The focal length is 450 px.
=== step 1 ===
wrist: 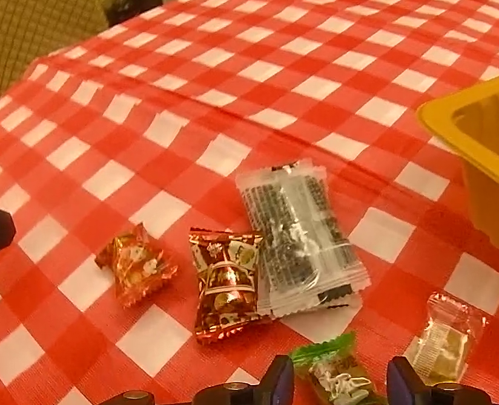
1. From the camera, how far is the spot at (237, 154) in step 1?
280 millimetres
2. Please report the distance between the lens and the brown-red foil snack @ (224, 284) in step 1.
195 millimetres
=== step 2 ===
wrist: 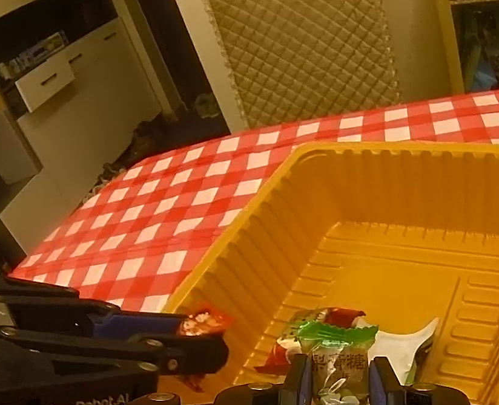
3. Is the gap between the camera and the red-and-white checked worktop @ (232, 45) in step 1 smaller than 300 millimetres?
no
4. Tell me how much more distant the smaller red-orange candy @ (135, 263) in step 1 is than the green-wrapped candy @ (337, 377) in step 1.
54 millimetres
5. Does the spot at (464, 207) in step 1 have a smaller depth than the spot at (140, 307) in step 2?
yes
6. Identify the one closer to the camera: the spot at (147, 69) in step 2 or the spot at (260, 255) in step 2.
the spot at (260, 255) in step 2
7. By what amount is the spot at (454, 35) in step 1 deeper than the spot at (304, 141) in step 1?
114 millimetres
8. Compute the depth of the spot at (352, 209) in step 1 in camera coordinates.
238 millimetres
